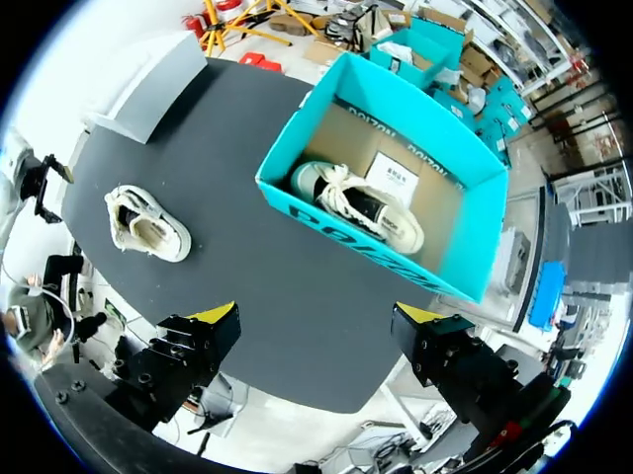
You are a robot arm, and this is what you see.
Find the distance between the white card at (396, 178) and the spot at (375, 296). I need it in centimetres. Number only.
25.2

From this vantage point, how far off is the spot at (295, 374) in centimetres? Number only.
37.1

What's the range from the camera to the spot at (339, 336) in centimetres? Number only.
38.5

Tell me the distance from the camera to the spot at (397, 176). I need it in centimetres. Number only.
41.5

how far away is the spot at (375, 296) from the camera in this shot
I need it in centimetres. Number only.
39.7

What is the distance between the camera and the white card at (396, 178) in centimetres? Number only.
41.4

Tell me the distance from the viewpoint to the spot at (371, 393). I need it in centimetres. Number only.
38.7

